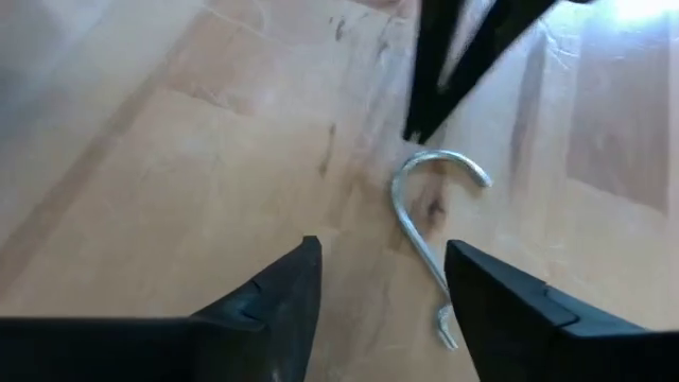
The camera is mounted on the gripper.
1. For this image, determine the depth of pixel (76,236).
12.2 centimeters
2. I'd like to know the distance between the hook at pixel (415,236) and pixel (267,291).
7.6 centimeters
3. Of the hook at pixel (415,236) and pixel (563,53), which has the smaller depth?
the hook at pixel (415,236)
